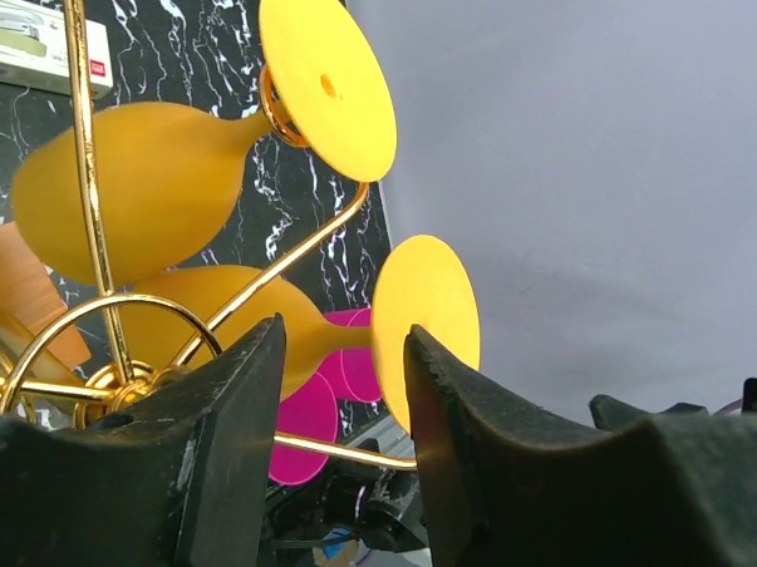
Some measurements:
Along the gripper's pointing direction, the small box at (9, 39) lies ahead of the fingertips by 11 in.
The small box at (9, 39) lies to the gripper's left.
